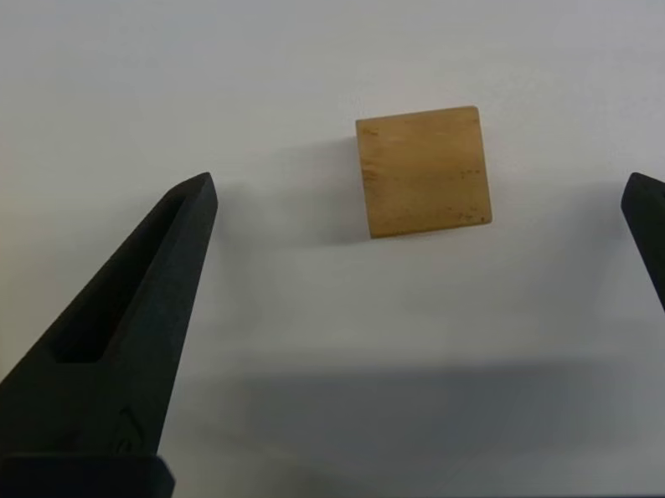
How wide is the tan wooden cube, for grasping purposes?
Answer: 28 millimetres
